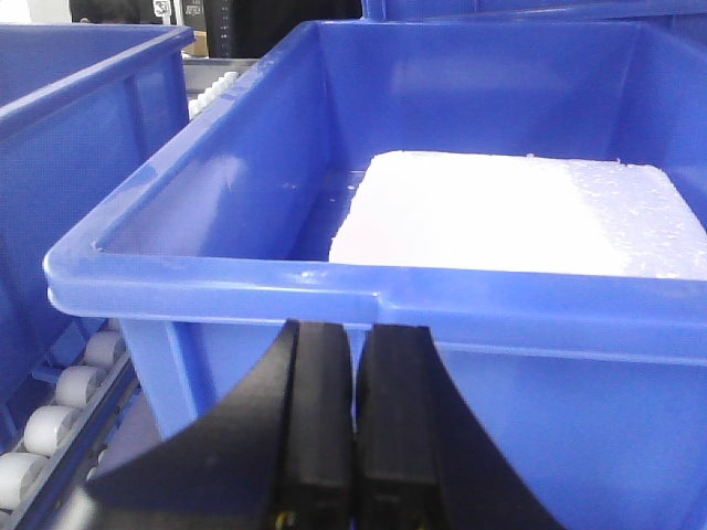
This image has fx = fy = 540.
Point to a blue crate.
[220, 277]

